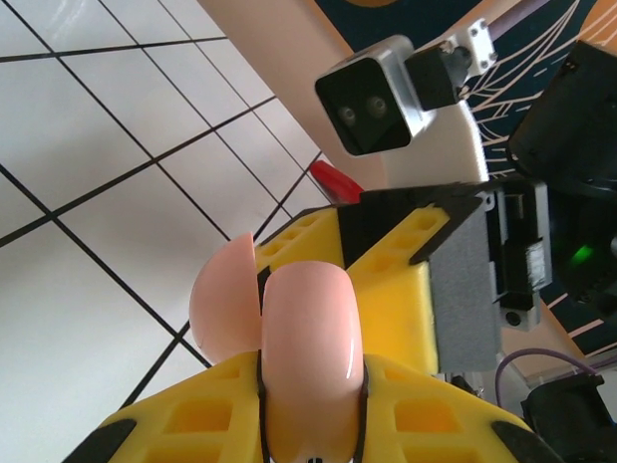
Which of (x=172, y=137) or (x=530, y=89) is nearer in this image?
(x=172, y=137)

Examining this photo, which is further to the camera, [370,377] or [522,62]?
[522,62]

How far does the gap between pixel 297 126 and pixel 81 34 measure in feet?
0.956

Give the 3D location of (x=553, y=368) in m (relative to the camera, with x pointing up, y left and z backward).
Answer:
(-0.251, -0.447, -0.712)

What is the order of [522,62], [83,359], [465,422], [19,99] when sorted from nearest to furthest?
[465,422]
[83,359]
[19,99]
[522,62]

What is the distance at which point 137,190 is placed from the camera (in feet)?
0.902

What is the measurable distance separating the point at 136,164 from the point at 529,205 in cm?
25.5

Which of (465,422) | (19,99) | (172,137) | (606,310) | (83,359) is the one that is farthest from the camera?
(172,137)

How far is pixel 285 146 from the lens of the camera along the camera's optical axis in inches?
19.32

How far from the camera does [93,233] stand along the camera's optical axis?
0.762ft

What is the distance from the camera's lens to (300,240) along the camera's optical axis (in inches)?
6.55

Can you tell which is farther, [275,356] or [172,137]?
[172,137]

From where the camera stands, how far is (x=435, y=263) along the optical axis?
116 millimetres

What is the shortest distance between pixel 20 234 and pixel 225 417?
7.48 inches

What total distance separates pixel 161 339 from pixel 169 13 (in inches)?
15.27

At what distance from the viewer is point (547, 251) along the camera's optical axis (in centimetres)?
15.5

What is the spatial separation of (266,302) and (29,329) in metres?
0.162

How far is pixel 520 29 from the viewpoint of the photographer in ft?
1.658

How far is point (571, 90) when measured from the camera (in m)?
0.182

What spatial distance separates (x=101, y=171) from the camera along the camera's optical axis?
0.260 metres

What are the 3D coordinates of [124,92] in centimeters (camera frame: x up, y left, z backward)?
(11.4, 15.0, -31.9)

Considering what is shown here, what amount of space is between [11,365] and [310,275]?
0.541 feet

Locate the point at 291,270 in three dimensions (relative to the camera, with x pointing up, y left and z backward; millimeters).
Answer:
(-8, 4, -85)
